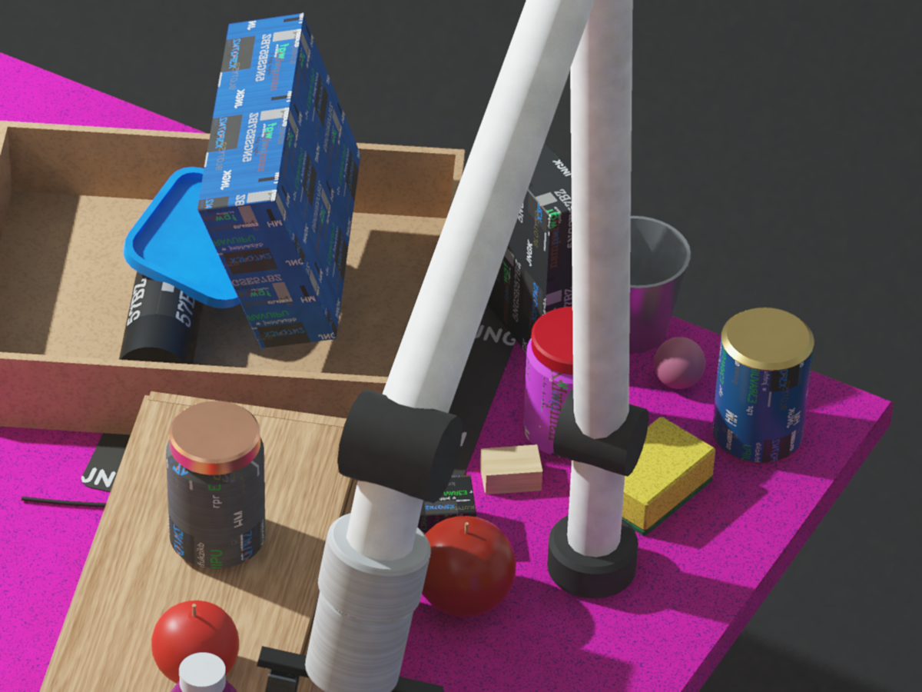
**Question:** How far away does the ball at column 679, row 363 sit from the point where this was shot, in metres? Format: JSON
**Answer:** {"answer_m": 2.99}

**Question:** Of the two, the spot at pixel column 9, row 265 and the jar at column 216, row 484, which is closest to the camera? Format: JSON
**Answer:** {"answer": "jar at column 216, row 484"}

**Question:** the depth at the sponge at column 665, row 475, in metres? Format: JSON
**Answer:** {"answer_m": 2.89}

**Question:** Compute the depth of the can at column 762, row 385 in camera coordinates. Give it in metres. Format: JSON
**Answer:** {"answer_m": 2.89}

**Question:** Estimate how far from the lens the spot at pixel column 867, row 432 is. Give it in metres. Format: JSON
**Answer:** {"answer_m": 2.99}

**Question:** What is the distance between the camera and the spot at pixel column 232, row 80, in metres? Format: JSON
**Answer:** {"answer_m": 2.94}

**Question:** From where this photo was taken, how far away is the spot at pixel column 301, row 134, in metres? Format: JSON
**Answer:** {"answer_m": 2.93}

